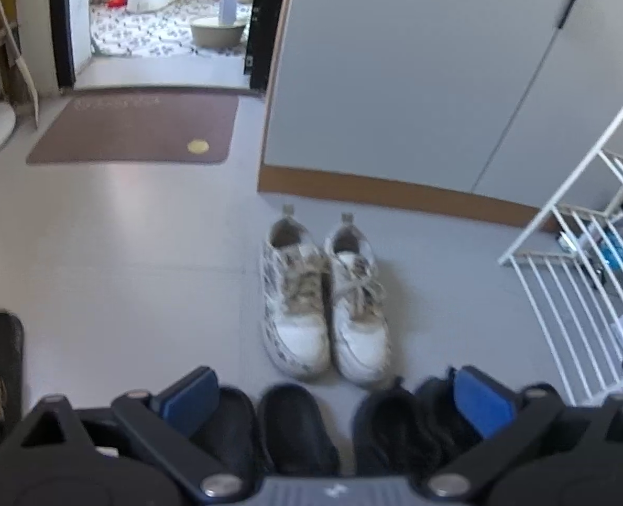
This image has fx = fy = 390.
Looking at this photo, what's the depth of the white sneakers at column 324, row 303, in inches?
Around 25.9in
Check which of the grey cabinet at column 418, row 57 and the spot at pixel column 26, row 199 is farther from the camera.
The spot at pixel column 26, row 199
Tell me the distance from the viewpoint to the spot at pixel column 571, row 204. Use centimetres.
Around 89.9cm
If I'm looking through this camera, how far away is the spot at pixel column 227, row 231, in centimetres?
Around 78.8cm
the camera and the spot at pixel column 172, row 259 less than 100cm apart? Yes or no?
Yes
